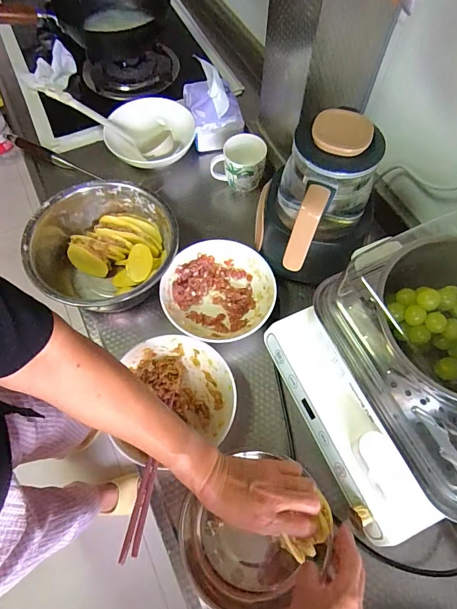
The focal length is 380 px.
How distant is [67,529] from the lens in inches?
28.65

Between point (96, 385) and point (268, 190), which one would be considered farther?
point (268, 190)

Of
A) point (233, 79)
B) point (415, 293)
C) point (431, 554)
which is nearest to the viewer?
point (415, 293)

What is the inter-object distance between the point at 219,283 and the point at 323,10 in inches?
16.06

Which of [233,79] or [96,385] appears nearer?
[96,385]

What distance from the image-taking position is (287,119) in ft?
2.557

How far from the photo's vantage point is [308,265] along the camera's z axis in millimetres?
624

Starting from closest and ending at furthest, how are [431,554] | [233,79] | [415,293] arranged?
[415,293] < [431,554] < [233,79]

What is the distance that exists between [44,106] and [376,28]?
714 millimetres

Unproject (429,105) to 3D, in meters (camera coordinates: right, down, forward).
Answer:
(0.319, -0.315, 0.598)

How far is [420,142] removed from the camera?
2.047 feet

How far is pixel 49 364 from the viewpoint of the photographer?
33.9 cm

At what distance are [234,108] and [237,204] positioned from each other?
187 millimetres

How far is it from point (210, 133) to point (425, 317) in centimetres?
54.5

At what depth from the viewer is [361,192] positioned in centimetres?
50.3

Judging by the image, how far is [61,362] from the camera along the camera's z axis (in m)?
0.343

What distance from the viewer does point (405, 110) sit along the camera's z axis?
63.3cm

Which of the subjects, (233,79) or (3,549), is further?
(233,79)

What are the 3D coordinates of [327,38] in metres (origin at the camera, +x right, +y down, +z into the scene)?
(0.143, -0.387, 0.548)

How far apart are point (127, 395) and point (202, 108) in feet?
1.999

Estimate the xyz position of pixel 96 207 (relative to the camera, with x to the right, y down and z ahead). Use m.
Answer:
(-0.233, -0.171, 0.666)

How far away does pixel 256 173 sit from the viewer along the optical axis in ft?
2.287

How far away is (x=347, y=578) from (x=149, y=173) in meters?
0.725
